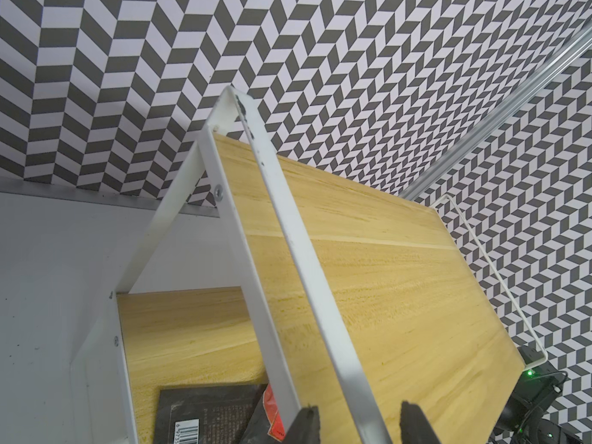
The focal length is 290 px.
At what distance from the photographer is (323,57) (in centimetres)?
43.3

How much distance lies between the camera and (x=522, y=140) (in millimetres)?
647

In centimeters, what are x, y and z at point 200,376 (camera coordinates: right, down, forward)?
(-7.8, 12.3, 24.8)

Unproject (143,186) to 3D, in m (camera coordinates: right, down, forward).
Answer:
(-0.235, -0.048, 0.506)

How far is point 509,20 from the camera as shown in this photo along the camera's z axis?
0.487 metres

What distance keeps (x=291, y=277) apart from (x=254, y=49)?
0.355 meters

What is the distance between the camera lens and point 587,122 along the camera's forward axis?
1.826 feet

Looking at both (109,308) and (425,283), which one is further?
(109,308)

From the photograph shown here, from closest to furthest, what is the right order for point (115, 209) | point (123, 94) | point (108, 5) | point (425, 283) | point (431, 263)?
point (425, 283) < point (431, 263) < point (108, 5) < point (123, 94) < point (115, 209)

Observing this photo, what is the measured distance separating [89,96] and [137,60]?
7.1cm

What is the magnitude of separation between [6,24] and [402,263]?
39.9cm

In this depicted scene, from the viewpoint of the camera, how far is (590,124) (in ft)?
1.815

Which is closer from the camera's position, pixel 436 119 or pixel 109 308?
pixel 109 308

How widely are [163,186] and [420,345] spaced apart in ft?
1.552

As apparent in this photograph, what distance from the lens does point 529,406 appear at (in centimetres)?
34.1

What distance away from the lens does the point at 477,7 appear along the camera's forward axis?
44.7cm

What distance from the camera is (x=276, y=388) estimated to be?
4.01 inches

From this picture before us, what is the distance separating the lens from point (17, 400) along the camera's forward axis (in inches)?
12.33

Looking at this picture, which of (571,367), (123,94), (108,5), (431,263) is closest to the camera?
(431,263)

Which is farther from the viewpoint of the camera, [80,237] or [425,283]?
[80,237]

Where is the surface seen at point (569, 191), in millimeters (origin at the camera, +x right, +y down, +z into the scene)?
(624, -67, 569)

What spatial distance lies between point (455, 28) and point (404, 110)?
0.492 ft

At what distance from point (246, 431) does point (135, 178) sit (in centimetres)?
39.1
